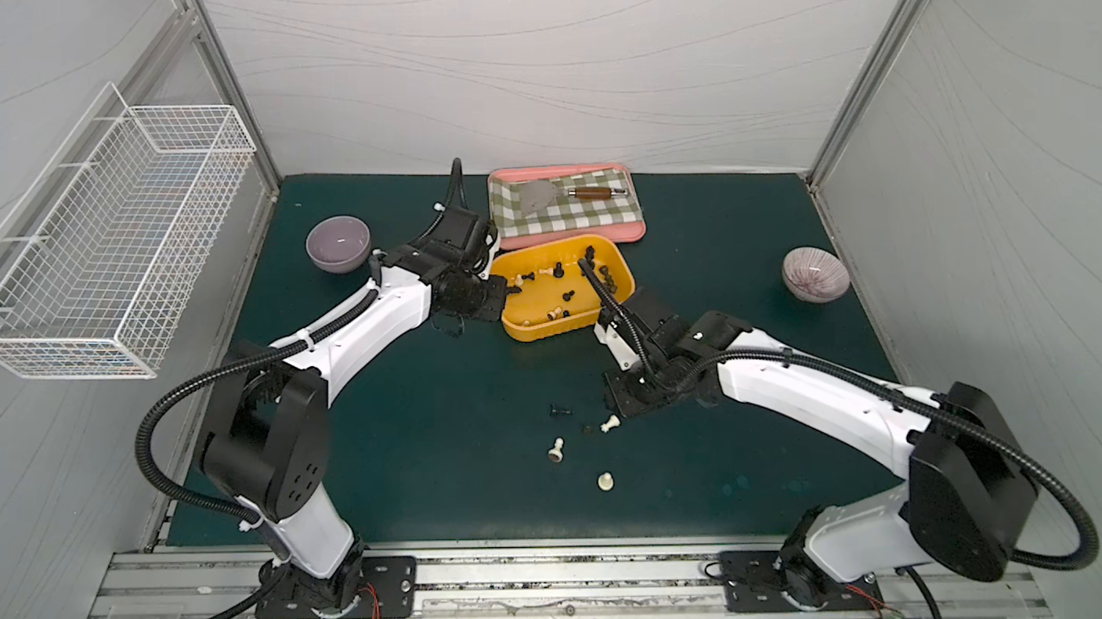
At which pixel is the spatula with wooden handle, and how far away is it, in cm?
(534, 195), 119.2 cm
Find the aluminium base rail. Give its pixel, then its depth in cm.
(139, 591), 76.1 cm
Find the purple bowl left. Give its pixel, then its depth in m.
(340, 243), 1.078 m
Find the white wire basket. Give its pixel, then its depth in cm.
(93, 267), 69.6 cm
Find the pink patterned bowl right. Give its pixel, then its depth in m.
(811, 274), 1.060 m
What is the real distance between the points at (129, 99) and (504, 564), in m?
0.812
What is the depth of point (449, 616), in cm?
73.5
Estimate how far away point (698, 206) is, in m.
1.189
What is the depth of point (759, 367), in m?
0.557
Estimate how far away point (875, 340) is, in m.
1.002
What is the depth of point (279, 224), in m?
1.151
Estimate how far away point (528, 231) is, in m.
1.125
